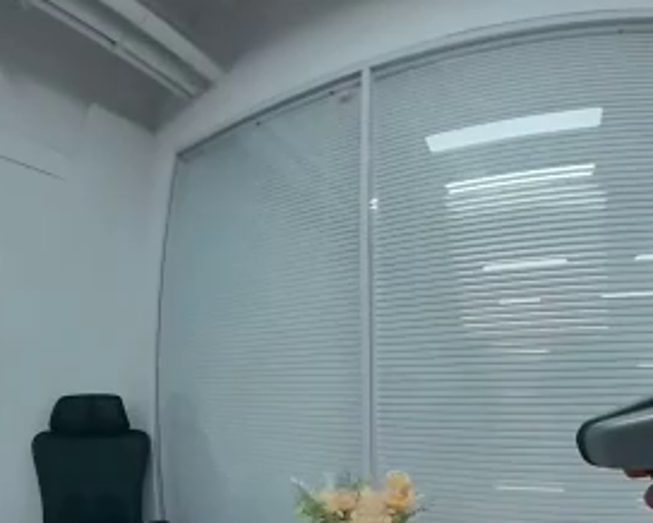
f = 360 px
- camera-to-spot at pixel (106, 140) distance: 193.2 centimetres
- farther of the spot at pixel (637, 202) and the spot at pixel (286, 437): the spot at pixel (286, 437)
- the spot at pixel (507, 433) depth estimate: 80.5 centimetres
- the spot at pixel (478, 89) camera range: 118.4 centimetres
